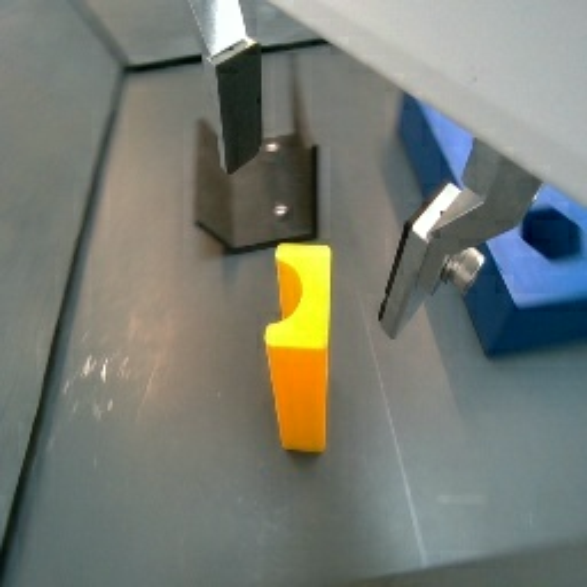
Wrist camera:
(1) Compute the depth of the spot at (423, 315) in camera coordinates.
Solution: About 0.285 m
(2) How much is the distance from the spot at (560, 473) to the spot at (335, 299)?
Solution: About 0.171 m
(3) Which object lies further away from the lens, the spot at (551, 228) or the spot at (354, 565)?
Solution: The spot at (551, 228)
(4) Give me the depth of the spot at (218, 324).
Solution: About 0.293 m
